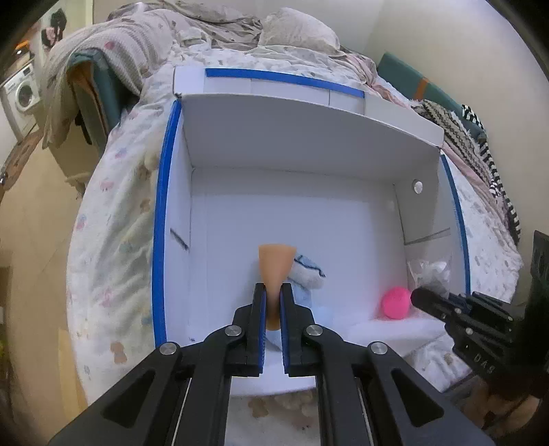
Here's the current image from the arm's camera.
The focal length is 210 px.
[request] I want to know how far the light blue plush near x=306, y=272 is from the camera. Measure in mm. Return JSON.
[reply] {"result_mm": 212}
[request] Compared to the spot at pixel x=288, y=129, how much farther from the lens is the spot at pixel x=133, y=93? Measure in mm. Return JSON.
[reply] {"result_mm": 140}
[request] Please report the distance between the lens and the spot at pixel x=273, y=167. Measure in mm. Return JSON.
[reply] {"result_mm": 271}
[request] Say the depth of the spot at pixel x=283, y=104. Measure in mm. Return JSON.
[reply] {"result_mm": 165}
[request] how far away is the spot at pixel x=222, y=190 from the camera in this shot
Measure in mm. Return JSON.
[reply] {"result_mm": 257}
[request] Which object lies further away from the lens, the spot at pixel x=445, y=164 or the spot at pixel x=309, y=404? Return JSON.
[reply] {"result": "spot at pixel x=445, y=164"}
